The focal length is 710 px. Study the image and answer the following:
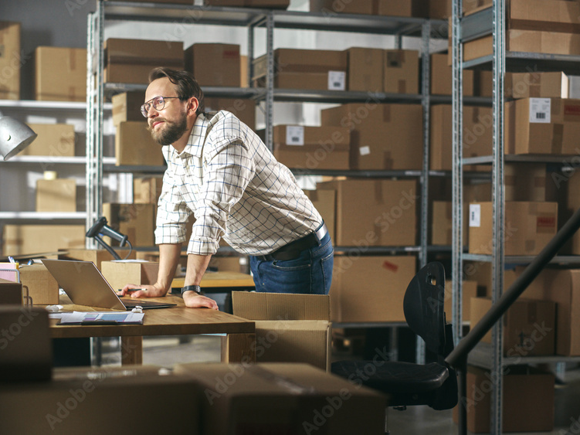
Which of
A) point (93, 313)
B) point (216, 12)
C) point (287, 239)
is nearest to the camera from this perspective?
point (93, 313)

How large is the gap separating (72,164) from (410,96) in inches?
115

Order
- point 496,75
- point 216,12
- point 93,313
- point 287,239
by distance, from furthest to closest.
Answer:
point 216,12 > point 496,75 > point 287,239 > point 93,313

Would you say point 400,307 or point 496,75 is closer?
point 496,75

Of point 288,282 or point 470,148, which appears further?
point 470,148

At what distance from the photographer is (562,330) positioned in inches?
130

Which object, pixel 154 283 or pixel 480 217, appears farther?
pixel 480 217

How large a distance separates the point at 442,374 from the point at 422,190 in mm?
2276

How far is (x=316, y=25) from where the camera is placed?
4.50 meters

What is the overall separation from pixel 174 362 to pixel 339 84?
2118 mm

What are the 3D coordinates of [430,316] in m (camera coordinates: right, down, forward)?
(0.46, 0.32, 2.31)

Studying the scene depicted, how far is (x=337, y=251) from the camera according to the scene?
168 inches

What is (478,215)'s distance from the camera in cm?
336

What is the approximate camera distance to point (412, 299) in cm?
246

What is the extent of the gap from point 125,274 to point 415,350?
2423 mm

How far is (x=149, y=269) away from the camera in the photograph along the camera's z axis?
8.47 ft

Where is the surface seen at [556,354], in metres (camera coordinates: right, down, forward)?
(1.24, 0.64, 3.32)

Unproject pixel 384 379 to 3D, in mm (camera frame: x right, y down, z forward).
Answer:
(286, 493, 2164)

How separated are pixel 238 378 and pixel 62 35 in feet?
18.0

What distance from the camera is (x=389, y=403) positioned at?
7.07ft

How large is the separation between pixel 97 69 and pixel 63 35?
1.93 meters

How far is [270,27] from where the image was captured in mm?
4234

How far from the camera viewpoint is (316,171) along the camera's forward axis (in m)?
4.28
